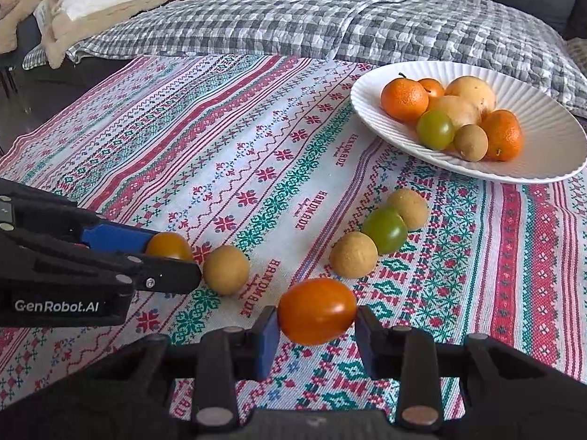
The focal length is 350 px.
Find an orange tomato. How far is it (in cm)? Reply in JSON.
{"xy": [318, 311], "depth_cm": 13.5}
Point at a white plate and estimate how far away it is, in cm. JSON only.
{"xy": [549, 135], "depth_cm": 24.9}
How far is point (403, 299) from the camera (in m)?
0.186
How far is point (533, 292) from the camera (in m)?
0.179
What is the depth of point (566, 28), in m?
0.563
